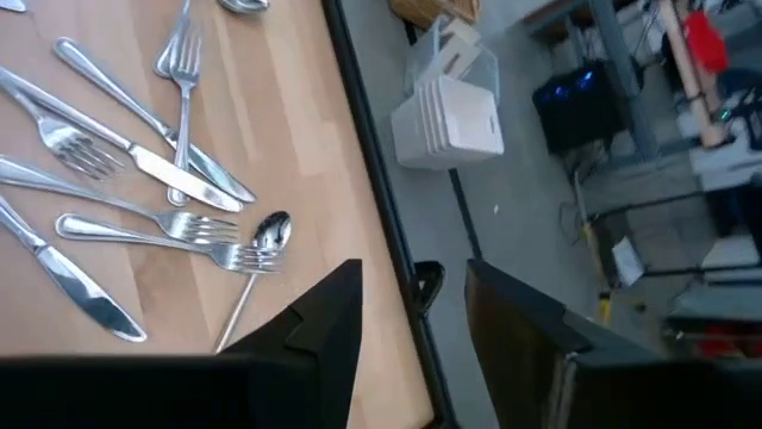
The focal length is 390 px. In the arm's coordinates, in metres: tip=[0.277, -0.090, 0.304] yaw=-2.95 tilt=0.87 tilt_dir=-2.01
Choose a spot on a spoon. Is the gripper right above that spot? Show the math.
Spoon: at (274, 230)
Going straight down, the gripper lands at: (194, 319)
Gap right in the image ≈ 0.065 m
Gap up in the image ≈ 0.093 m
Image right, in the arm's axes = (cos(yaw), sin(yaw)) = (cos(-2.95), sin(-2.95)) = (-0.982, -0.190)
Image up, in the arm's axes = (-sin(yaw), cos(yaw)) = (0.190, -0.982)
Move = gap right × image right + gap up × image up = 0.065 × (-0.982, -0.190) + 0.093 × (0.190, -0.982) = (-0.046, -0.104) m
Target = tip + move = (0.277, -0.090) + (-0.046, -0.104) = (0.231, -0.194) m
Length of the move = √((-0.046)² + (-0.104)²) = 0.114 m
Lined up (within 0.02 m)? 0.114 ≥ 0.02, so no
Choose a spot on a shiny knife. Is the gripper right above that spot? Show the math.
Shiny knife: at (67, 49)
Going straight down, the gripper lands at: (194, 319)
Gap right in the image ≈ -0.138 m
Gap up in the image ≈ 0.225 m
Image right, in the arm's axes = (cos(yaw), sin(yaw)) = (cos(-2.95), sin(-2.95)) = (-0.982, -0.190)
Image up, in the arm's axes = (-sin(yaw), cos(yaw)) = (0.190, -0.982)
Move = gap right × image right + gap up × image up = -0.138 × (-0.982, -0.190) + 0.225 × (0.190, -0.982) = (0.178, -0.195) m
Target = tip + move = (0.277, -0.090) + (0.178, -0.195) = (0.455, -0.285) m
Length of the move = √(0.178² + (-0.195)²) = 0.264 m
Lined up (within 0.02 m)? 0.264 ≥ 0.02, so no
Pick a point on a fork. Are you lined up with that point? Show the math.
Fork: at (239, 257)
Going straight down, the gripper lands at: (194, 319)
Gap right in the image ≈ 0.036 m
Gap up in the image ≈ 0.062 m
Image right, in the arm's axes = (cos(yaw), sin(yaw)) = (cos(-2.95), sin(-2.95)) = (-0.982, -0.190)
Image up, in the arm's axes = (-sin(yaw), cos(yaw)) = (0.190, -0.982)
Move = gap right × image right + gap up × image up = 0.036 × (-0.982, -0.190) + 0.062 × (0.190, -0.982) = (-0.024, -0.068) m
Target = tip + move = (0.277, -0.090) + (-0.024, -0.068) = (0.253, -0.158) m
Length of the move = √((-0.024)² + (-0.068)²) = 0.072 m
Lined up (within 0.02 m)? 0.072 ≥ 0.02, so no
